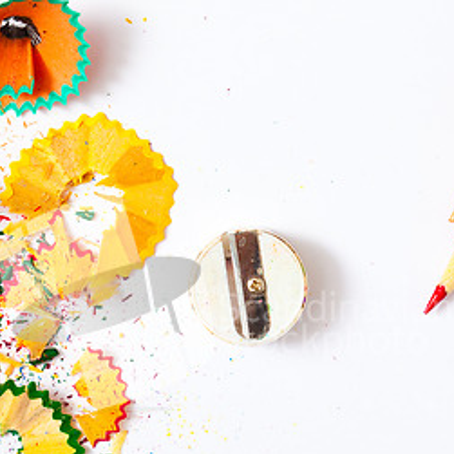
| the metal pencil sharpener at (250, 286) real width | 25 millimeters. |
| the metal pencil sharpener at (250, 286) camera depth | 294 millimeters. |
